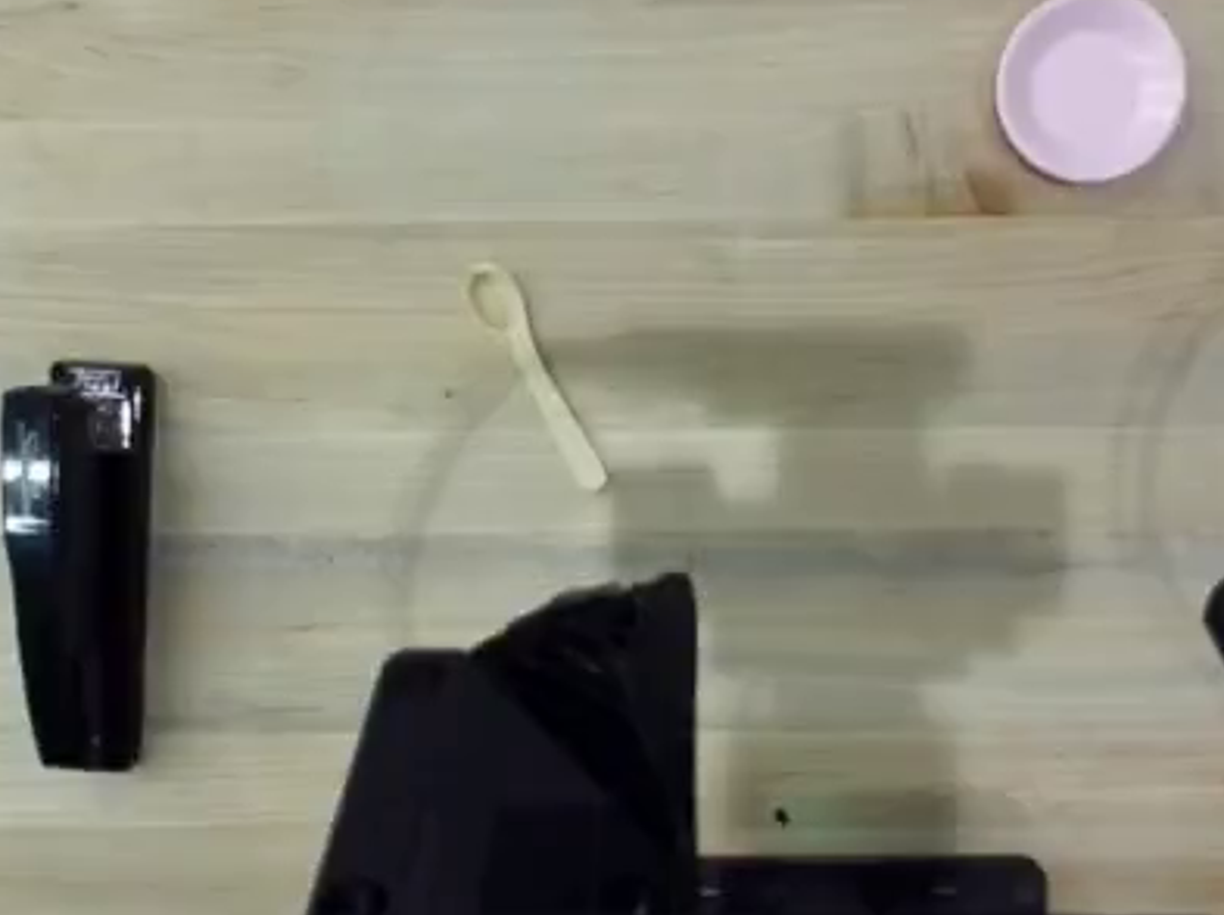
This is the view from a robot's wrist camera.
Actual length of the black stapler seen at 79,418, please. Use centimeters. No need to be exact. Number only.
18
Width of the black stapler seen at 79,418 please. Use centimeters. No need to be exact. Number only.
5
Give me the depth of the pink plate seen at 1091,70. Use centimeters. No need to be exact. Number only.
48
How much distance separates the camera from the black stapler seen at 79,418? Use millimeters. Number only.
464
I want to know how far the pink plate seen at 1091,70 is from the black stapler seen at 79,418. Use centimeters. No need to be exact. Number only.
45
